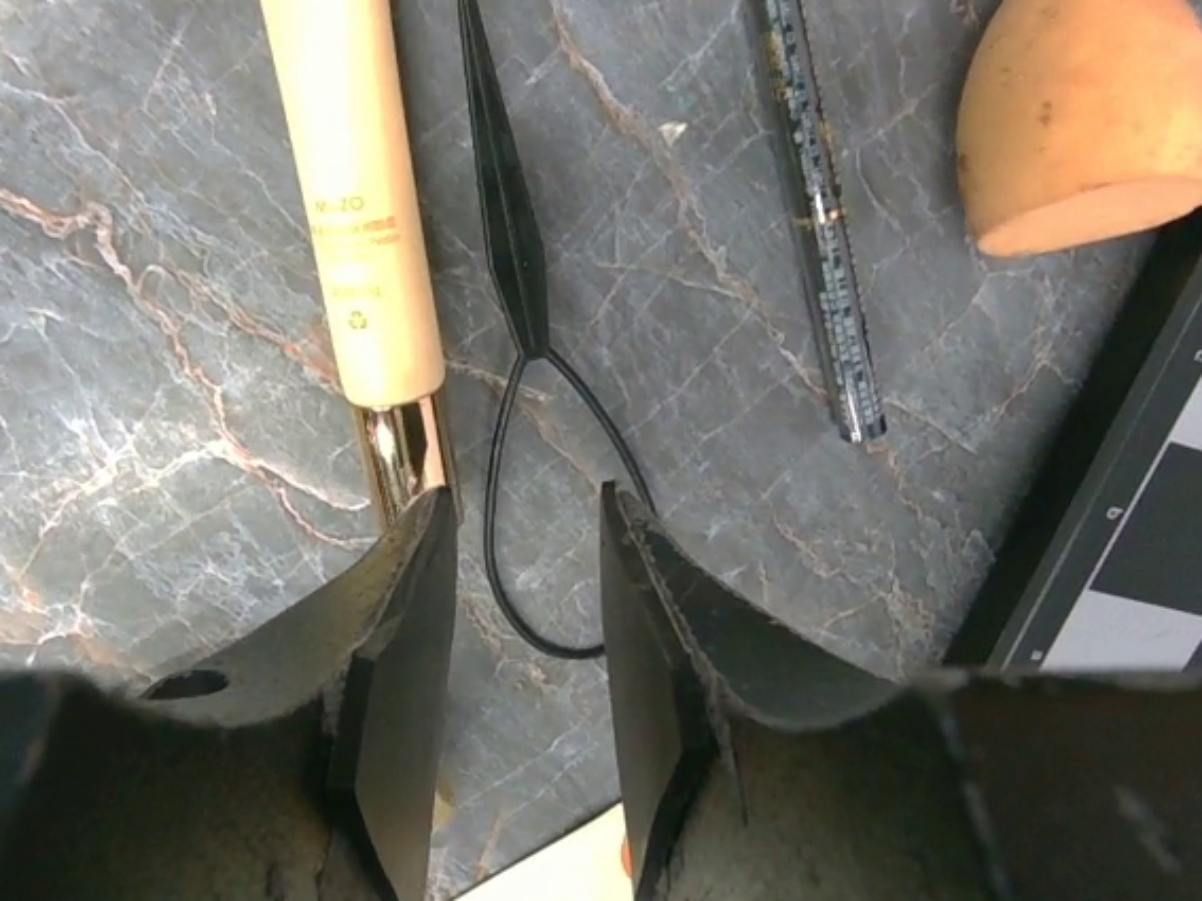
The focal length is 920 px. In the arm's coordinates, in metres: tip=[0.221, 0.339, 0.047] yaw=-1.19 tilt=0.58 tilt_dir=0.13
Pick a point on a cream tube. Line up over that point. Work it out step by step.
Cream tube: pixel (399, 382)
Spot straight below the gripper: (497, 430)
Error right in the picture ≈ -0.019 m
Error up in the picture ≈ 0.016 m
Picture right, in the arm's axes = (cos(yaw), sin(yaw)) = (cos(-1.19), sin(-1.19)) = (0.372, -0.928)
Picture up, in the arm's axes = (-sin(yaw), cos(yaw)) = (0.928, 0.372)
Move = error right × picture right + error up × picture up = -0.019 × (0.372, -0.928) + 0.016 × (0.928, 0.372) = (0.008, 0.024) m
Goal = tip + move = (0.221, 0.339) + (0.008, 0.024) = (0.229, 0.363) m
Length of the move = √(0.008² + 0.024²) = 0.025 m
Lined up before the move (within 0.02 m)? 0.025 ≥ 0.02, so no
